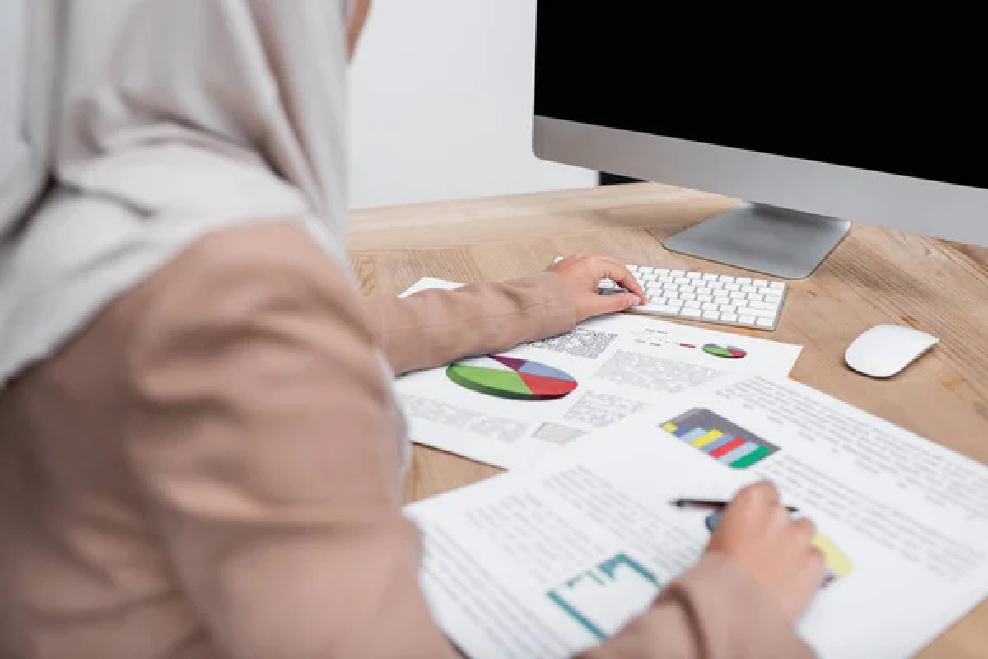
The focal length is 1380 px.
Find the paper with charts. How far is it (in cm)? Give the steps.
Position in the image: (572, 384)
Edges: (407, 417), (799, 348)
Size in pixels = √((799 − 407)² + (417 − 348)²) = 398 px
True size ≈ 37.1 cm
Distance = focal length × true size / size in pixels = 1380 × 37.1 / 398 = 128.6 cm
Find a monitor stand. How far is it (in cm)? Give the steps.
Position in the image: (763, 239)
Edges: (666, 239), (842, 239)
Size in pixels = 842 − 666 = 176 px
True size ≈ 20.8 cm
Distance = focal length × true size / size in pixels = 1380 × 20.8 / 176 = 163.1 cm
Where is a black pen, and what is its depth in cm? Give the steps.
Position in the image: (712, 504)
Edges: (671, 501), (797, 509)
Size in pixels = √((797 − 671)² + (509 − 501)²) = 126 px
True size ≈ 10.2 cm
Distance = focal length × true size / size in pixels = 1380 × 10.2 / 126 = 111.7 cm
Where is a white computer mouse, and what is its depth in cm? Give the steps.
Position in the image: (888, 350)
Edges: (845, 359), (937, 338)
Size in pixels = √((937 − 845)² + (359 − 338)²) = 94 px
True size ≈ 9.1 cm
Distance = focal length × true size / size in pixels = 1380 × 9.1 / 94 = 133.6 cm
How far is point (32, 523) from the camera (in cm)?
96.3
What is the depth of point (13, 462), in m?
0.96
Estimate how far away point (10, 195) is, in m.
0.96
